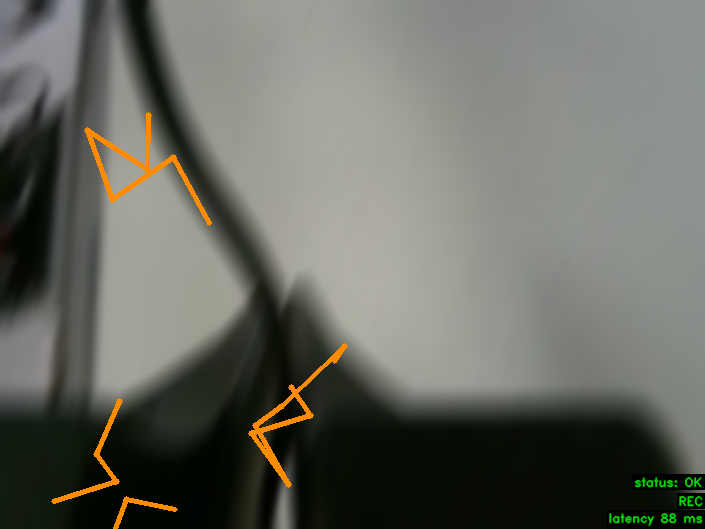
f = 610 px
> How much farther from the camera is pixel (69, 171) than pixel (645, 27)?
7.8 inches
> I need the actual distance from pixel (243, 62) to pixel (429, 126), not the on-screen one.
7.5 inches
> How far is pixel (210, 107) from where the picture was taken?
18.6 inches
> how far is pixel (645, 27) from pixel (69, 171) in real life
18.3 inches
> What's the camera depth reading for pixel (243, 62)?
18.8 inches
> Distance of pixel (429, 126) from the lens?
14.5 inches
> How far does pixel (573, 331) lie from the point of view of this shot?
11.2 inches
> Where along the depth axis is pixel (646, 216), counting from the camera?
11.5 inches
